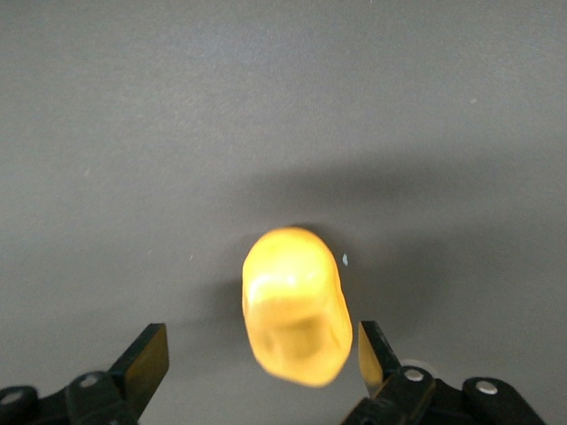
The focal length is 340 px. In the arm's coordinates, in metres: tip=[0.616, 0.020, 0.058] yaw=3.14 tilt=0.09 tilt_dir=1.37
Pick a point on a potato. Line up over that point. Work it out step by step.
Potato: at (296, 305)
Spot straight below the gripper: (266, 336)
Gap right in the picture ≈ 0.016 m
Gap up in the picture ≈ 0.017 m
Picture right, in the arm's axes = (cos(yaw), sin(yaw)) = (cos(3.14), sin(3.14)) = (-1.000, 0.002)
Picture up, in the arm's axes = (-sin(yaw), cos(yaw)) = (-0.002, -1.000)
Move = gap right × picture right + gap up × picture up = 0.016 × (-1.000, 0.002) + 0.017 × (-0.002, -1.000) = (-0.016, -0.017) m
Goal = tip + move = (0.616, 0.020) + (-0.016, -0.017) = (0.600, 0.003) m
Length of the move = √((-0.016)² + (-0.017)²) = 0.023 m
Lined up already (within 0.02 m)? 0.023 ≥ 0.02, so no
